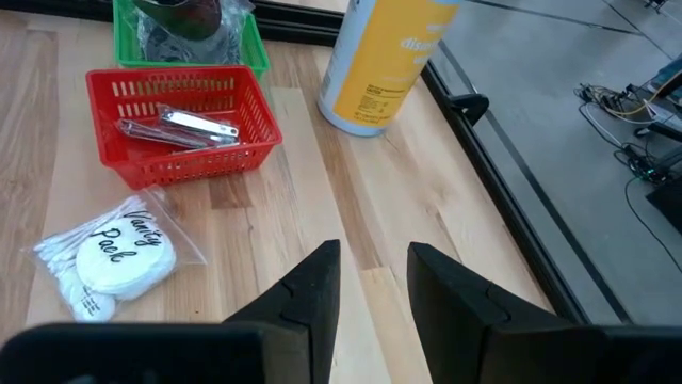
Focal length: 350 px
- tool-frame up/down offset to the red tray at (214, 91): Up: 1.1 inches.
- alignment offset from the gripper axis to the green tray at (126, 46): Left: 9.3 inches and up: 2.9 inches.
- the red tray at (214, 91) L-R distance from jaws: Left: 6.0 inches.
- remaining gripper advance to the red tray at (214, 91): 12.0 inches.
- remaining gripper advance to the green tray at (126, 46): 11.5 inches.
